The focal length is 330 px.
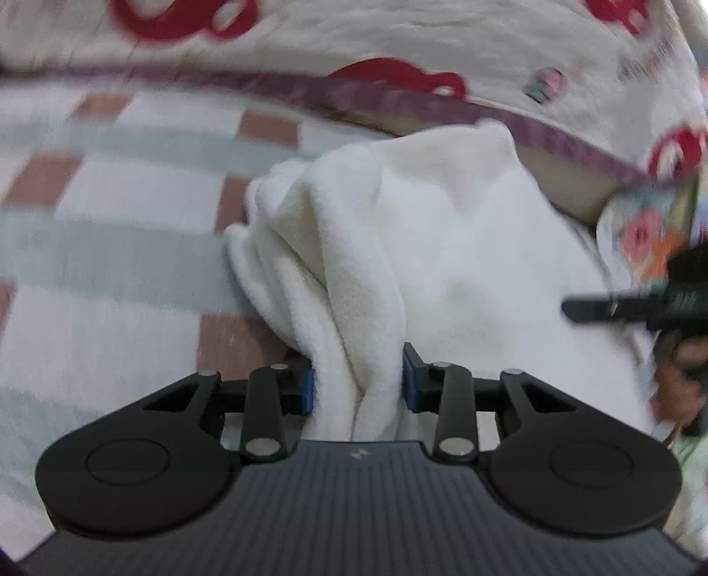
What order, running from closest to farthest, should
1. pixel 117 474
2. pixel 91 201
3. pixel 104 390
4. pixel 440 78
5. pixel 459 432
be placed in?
pixel 117 474, pixel 459 432, pixel 104 390, pixel 91 201, pixel 440 78

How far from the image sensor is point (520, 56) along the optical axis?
0.357m

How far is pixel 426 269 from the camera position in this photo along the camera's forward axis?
0.166 m

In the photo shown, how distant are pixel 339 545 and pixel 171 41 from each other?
471mm

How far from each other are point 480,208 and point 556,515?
0.186 metres

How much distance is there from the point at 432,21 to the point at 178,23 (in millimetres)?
315

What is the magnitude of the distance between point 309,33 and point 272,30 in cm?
4.5

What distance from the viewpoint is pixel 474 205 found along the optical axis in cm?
19.7

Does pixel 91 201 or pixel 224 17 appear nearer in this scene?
pixel 91 201

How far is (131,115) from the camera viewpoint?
25.1cm

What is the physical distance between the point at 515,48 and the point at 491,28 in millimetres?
51

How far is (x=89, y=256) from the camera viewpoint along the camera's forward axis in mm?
164

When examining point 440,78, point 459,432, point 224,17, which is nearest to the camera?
point 459,432

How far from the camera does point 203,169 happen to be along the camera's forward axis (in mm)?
251

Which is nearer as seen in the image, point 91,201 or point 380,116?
point 91,201

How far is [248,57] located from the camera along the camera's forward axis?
12.95 inches

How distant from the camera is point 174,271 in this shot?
19.0 cm

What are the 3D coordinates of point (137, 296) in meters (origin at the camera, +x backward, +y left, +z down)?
(-0.169, 0.132, 0.013)

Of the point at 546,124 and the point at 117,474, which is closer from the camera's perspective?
the point at 117,474

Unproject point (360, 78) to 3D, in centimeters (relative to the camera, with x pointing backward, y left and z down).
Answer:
(-37.9, -0.5, -25.6)

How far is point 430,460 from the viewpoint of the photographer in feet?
0.187

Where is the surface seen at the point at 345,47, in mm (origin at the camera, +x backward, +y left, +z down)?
(-340, 13, -281)

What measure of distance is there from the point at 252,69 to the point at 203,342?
13.58 inches
